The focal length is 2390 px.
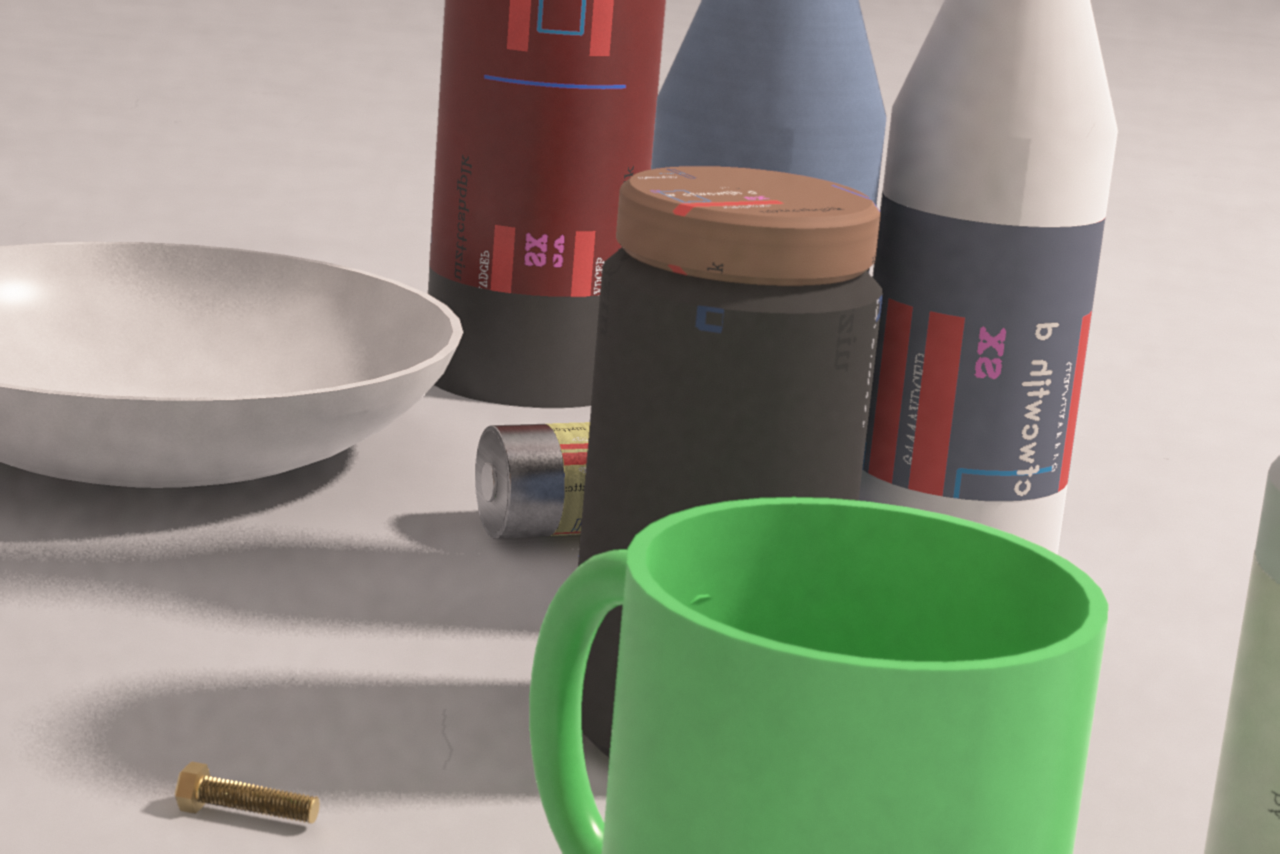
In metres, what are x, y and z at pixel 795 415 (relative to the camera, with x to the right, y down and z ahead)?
(0.034, -0.002, 0.518)

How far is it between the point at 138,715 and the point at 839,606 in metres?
0.201

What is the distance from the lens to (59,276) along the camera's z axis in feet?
2.668

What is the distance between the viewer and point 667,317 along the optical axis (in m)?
0.514

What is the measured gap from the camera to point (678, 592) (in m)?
0.415

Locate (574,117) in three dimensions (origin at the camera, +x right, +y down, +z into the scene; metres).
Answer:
(-0.022, -0.104, 0.799)

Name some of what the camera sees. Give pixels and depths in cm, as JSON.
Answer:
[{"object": "bowl", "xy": [202, 349], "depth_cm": 81.4}, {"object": "mug", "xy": [818, 720], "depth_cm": 35.8}]

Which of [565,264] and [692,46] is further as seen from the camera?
[565,264]

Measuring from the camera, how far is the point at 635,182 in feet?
1.742

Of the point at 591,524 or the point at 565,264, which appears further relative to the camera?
the point at 565,264

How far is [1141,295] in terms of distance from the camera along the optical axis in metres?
1.081

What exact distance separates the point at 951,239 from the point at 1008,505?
0.074 m

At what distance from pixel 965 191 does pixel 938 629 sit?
0.213 meters

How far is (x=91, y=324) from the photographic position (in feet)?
2.661

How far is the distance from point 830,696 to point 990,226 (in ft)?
0.925

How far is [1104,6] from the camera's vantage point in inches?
90.38

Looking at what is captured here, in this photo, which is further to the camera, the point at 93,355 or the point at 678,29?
the point at 678,29

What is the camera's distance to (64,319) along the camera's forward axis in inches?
31.80
